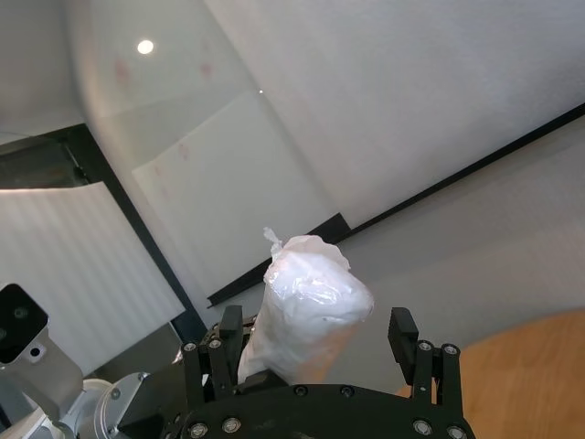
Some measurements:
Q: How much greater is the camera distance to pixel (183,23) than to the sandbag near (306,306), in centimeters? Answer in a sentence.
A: With the sandbag near (306,306) set to zero depth, pixel (183,23) sits at 74.8 centimetres.
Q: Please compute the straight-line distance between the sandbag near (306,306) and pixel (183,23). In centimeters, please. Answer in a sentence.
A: The Euclidean distance from the sandbag near (306,306) to pixel (183,23) measures 95.5 centimetres.
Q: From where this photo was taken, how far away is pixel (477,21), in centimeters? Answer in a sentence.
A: Pixel (477,21) is at a depth of 42.0 centimetres.
